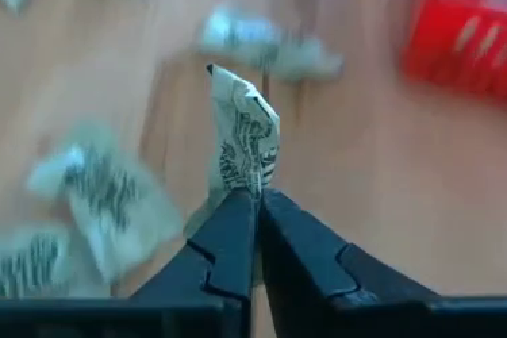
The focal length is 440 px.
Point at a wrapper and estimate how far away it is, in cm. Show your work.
Location: (122, 206)
Edges: (60, 147), (152, 254)
Span in pixels = √((152 - 60)² + (254 - 147)²) = 141 px
True span ≈ 4.7 cm
Depth = focal length × true span / span in pixels = 440 × 4.7 / 141 = 14.7 cm
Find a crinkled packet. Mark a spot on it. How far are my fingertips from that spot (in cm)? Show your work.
Where the fingertips would meet: pixel (265, 212), depth ≈ 10.9 cm
Crinkled packet: pixel (242, 37), depth ≈ 18.0 cm
Ahead = object depth - fingertip depth = 18.0 - 10.9 = 7.1 cm
Right of the fingertips ≈ -0.3 cm
Down from the fingertips ≈ -5.9 cm
Total distance = √(ahead² + right² + down²) = √(7.1² + (-0.3)² + (-5.9)²) = 9.2 cm
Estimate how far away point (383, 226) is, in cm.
15.0
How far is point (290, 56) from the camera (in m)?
0.170
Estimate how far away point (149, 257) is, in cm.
14.1
